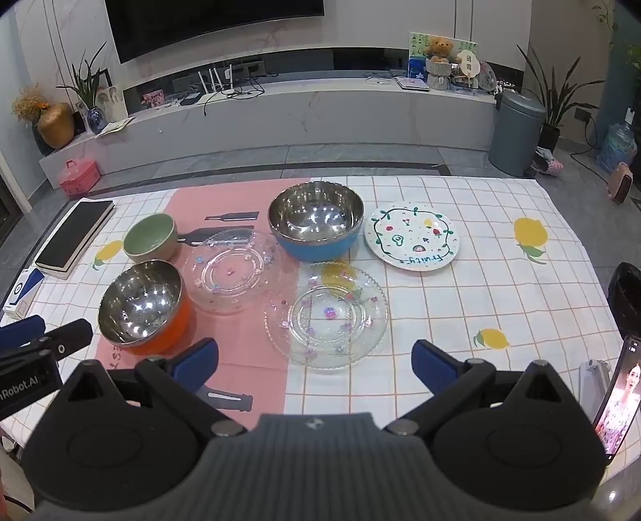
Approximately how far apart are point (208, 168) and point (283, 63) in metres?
0.723

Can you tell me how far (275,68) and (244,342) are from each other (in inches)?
63.27

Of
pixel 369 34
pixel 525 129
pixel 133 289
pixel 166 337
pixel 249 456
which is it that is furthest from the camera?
pixel 369 34

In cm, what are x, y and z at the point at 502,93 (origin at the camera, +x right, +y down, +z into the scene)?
(90.9, -85.4, 105.8)

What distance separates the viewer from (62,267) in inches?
17.15

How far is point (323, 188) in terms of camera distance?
1.370 ft

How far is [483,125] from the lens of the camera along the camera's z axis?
1256 mm

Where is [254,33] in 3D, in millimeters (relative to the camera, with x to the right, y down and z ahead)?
(-321, -1248, 1198)

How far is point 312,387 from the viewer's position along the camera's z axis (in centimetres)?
30.7

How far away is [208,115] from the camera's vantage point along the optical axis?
134.7cm

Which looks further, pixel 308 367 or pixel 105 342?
pixel 105 342

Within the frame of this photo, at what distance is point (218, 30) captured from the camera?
3.631 feet

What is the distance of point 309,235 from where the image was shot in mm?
411

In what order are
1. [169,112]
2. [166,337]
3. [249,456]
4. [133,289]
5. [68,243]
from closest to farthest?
[249,456]
[166,337]
[133,289]
[68,243]
[169,112]

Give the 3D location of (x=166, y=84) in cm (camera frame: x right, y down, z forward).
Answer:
(-91.4, -114.0, 141.8)

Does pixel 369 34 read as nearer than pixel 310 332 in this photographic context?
No

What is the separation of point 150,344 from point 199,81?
166.1 centimetres

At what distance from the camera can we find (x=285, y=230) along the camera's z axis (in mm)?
406

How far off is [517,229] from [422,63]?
1.318 m

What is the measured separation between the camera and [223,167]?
141.1cm

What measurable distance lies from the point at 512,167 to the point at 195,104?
166.5cm

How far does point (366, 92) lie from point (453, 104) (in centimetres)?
44.5

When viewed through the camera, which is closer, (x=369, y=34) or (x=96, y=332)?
(x=96, y=332)
